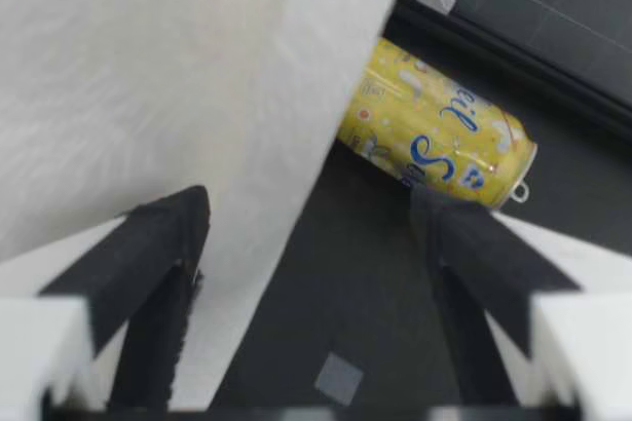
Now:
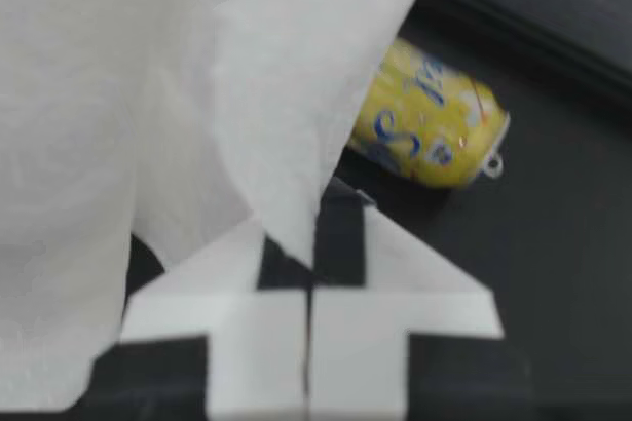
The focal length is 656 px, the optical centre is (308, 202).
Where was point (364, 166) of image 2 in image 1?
[396, 190]
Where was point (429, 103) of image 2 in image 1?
[463, 129]
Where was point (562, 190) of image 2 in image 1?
[583, 221]
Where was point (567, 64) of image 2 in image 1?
[585, 104]
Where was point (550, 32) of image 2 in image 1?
[569, 74]
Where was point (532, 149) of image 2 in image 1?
[554, 182]
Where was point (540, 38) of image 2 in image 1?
[559, 79]
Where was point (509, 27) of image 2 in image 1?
[530, 67]
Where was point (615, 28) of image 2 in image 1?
[630, 72]
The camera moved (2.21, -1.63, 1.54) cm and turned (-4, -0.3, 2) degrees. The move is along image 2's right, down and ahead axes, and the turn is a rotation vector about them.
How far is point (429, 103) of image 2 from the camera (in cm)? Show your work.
Same point in image 1: (463, 129)
Lens distortion: small
Corrected for the turn = (463, 129) rotated by (4, 0.3, -2) degrees = (465, 77)
Parallax in x = 465 - 429 = 36 px
Pixels from centre = 465 - 308 = 157 px
Depth = (focal length · move right - pixels from centre · move ahead) / parallax = (656 · 2.21 - 157 · 1.54) / 36 = (1449.76 - 241.78) / 36 = 1207.98 / 36 = 33.6 cm
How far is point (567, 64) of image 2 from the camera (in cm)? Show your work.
Same point in image 1: (585, 104)
Lens distortion: small
Corrected for the turn = (585, 104) rotated by (4, 0.3, -2) degrees = (588, 46)
Parallax in x = 588 - 567 = 21 px
Pixels from centre = 588 - 308 = 280 px
Depth = (focal length · move right - pixels from centre · move ahead) / parallax = (656 · 2.21 - 280 · 1.54) / 21 = (1449.76 - 431.2) / 21 = 1018.56 / 21 = 48.5 cm
